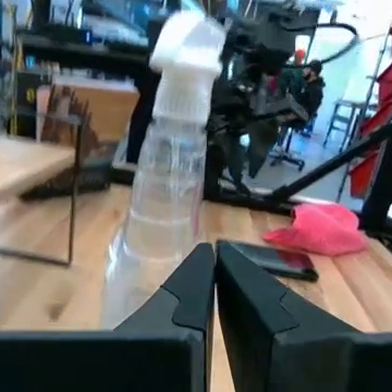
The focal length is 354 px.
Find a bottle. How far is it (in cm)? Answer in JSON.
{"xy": [171, 163], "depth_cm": 17.9}
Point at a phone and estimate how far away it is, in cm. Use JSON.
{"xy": [269, 259], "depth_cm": 54.0}
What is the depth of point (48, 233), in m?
0.526
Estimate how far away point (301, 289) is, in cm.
49.3
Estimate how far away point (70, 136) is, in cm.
59.6
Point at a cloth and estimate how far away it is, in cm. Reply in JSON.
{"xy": [318, 227], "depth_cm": 60.8}
